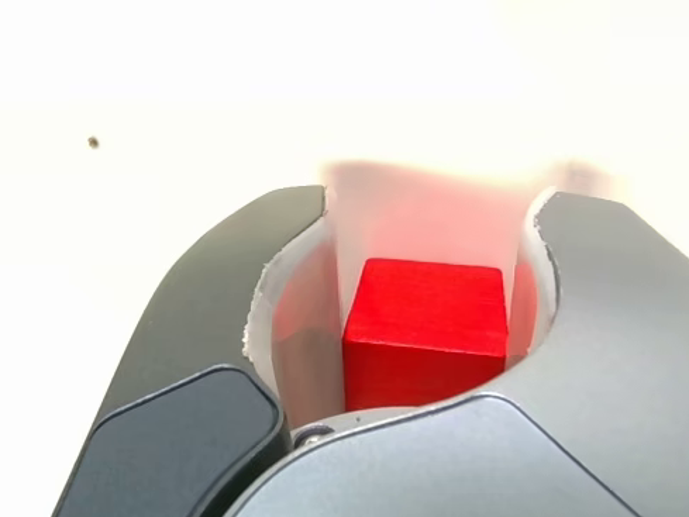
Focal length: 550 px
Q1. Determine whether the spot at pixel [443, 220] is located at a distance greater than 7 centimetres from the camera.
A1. Yes

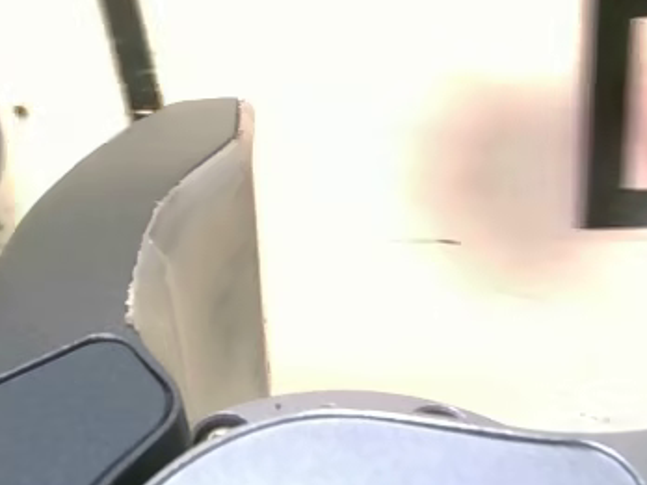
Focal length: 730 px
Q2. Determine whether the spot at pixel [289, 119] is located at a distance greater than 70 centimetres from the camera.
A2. No

